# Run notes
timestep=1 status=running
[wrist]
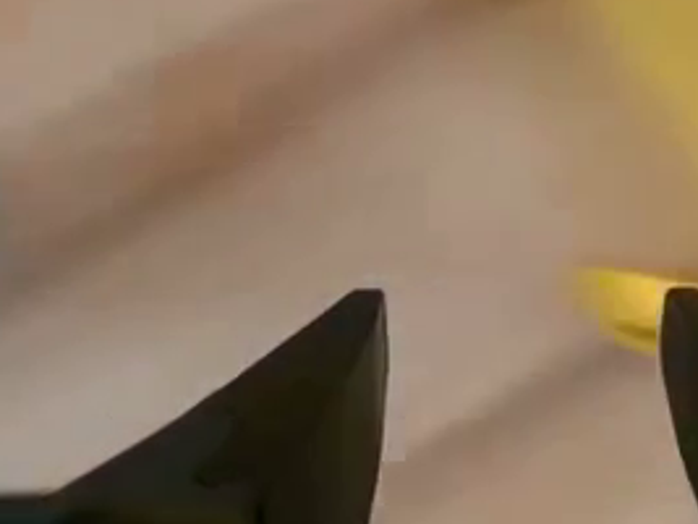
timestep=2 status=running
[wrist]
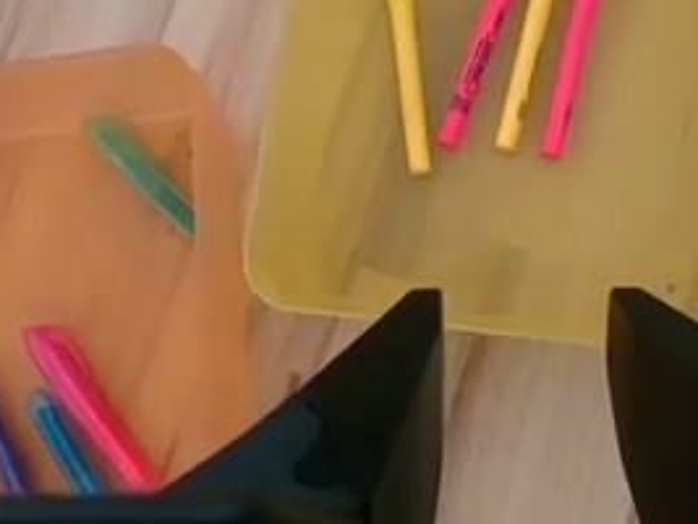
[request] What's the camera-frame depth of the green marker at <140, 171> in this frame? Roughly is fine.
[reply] 379 millimeters
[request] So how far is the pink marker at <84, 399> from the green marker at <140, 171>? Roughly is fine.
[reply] 97 millimeters
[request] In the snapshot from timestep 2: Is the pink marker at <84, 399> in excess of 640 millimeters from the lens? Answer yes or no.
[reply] No
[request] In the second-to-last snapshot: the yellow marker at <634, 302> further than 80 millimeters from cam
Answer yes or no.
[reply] Yes
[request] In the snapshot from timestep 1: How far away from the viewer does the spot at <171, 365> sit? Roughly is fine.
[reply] 170 millimeters
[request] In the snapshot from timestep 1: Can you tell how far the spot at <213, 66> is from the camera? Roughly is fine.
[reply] 160 millimeters
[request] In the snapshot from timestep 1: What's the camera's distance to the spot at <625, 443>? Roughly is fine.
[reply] 188 millimeters
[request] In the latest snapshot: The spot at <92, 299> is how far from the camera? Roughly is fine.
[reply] 383 millimeters
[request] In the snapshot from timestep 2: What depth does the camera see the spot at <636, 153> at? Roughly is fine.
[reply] 346 millimeters
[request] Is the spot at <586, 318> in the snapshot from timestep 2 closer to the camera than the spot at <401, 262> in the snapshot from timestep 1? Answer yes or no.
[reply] No
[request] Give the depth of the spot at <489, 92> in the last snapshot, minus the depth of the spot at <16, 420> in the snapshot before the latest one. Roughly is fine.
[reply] 190 millimeters
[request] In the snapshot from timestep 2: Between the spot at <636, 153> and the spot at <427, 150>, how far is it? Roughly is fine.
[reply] 89 millimeters
